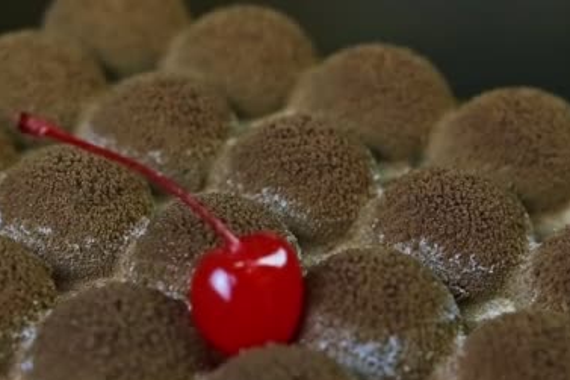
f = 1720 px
What would you say the width of the maraschino cherry @ [227, 271] is? Answer: 18 millimeters
how big is the cherry stem lengthwise Answer: That's around 43 millimeters.
Figure out the length of the maraschino cherry @ [227, 271]. Answer: 59 millimeters end to end.
